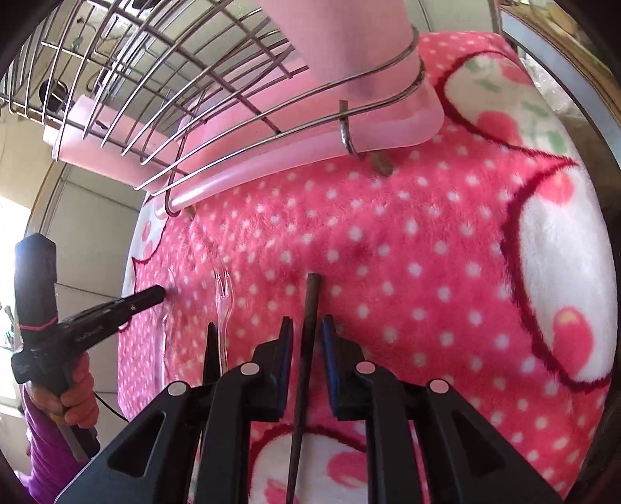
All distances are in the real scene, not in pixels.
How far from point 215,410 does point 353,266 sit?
9.5 cm

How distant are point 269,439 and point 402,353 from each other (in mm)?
101

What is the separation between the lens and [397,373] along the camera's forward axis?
0.326 feet

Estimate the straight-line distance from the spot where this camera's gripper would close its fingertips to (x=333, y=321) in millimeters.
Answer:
21

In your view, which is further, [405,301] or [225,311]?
[225,311]

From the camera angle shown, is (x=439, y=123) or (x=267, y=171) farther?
(x=267, y=171)

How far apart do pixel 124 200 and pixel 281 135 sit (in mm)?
938

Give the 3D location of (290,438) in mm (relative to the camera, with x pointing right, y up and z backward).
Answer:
(-11, -105, -115)

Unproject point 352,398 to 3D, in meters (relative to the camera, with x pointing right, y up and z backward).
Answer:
(0.014, -0.044, -0.067)

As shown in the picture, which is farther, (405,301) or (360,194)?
(360,194)

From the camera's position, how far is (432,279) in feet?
0.33

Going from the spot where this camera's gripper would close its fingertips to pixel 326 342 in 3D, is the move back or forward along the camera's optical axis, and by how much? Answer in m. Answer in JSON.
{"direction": "back", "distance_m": 0.032}

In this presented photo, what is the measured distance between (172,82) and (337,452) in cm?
101.6

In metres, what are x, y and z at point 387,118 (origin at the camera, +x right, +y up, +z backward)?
(0.037, 0.069, -0.095)

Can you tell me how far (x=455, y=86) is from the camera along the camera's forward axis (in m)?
0.11

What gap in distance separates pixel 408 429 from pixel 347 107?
0.14 meters

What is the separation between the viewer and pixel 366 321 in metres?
0.11

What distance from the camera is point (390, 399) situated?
0.06 metres

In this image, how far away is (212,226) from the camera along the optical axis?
196mm

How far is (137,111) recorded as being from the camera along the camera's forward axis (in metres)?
0.64

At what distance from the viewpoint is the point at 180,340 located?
0.19 meters

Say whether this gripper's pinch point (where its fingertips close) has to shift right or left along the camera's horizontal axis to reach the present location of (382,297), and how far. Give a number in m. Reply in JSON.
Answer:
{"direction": "right", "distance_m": 0.035}

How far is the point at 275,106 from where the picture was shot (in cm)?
9.8

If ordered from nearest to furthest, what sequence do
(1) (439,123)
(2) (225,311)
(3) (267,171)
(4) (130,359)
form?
(1) (439,123)
(3) (267,171)
(2) (225,311)
(4) (130,359)

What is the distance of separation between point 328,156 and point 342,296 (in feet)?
0.25

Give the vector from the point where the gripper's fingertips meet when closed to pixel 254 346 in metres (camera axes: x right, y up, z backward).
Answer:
(-0.037, -0.017, -0.016)

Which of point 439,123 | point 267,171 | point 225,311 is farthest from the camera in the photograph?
point 225,311
